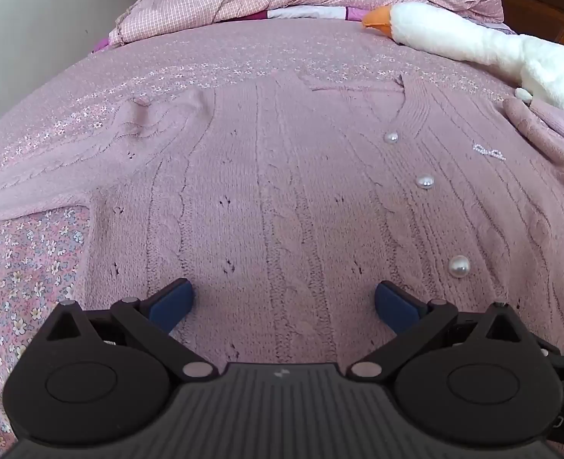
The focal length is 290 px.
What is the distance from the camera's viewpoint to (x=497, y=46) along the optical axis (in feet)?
1.168

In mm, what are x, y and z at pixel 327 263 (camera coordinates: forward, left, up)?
(152, -24, -18)

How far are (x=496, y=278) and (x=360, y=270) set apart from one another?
87mm

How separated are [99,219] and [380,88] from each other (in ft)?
1.102

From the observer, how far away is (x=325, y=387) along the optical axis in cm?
5.3

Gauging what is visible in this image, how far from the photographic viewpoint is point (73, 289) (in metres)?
0.143

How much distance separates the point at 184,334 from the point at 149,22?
3.298 feet

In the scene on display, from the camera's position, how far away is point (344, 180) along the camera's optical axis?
0.193m

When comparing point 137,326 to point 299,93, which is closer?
point 137,326

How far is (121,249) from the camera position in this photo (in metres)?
0.159

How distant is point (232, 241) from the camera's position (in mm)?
162

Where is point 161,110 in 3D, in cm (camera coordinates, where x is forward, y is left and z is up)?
(27.7, 13.4, 13.0)

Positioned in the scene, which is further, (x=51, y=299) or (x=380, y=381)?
(x=51, y=299)

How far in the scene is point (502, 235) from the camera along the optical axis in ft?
0.504

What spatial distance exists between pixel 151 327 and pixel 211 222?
0.337 ft

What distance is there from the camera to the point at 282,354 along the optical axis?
0.400ft

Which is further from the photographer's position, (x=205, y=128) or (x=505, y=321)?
(x=205, y=128)

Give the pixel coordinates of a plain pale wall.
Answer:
[34,35]
